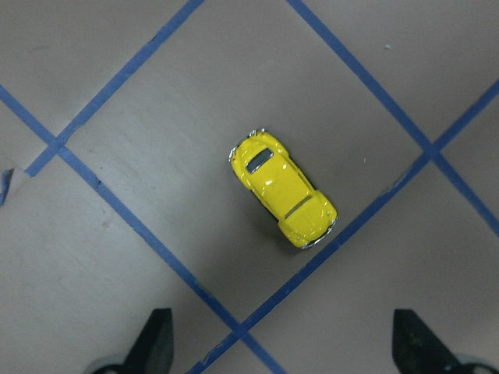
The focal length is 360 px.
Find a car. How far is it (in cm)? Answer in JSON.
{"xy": [284, 190], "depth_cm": 29.9}
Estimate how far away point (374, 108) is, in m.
0.33
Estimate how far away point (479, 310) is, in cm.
34.8
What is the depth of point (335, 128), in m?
0.33
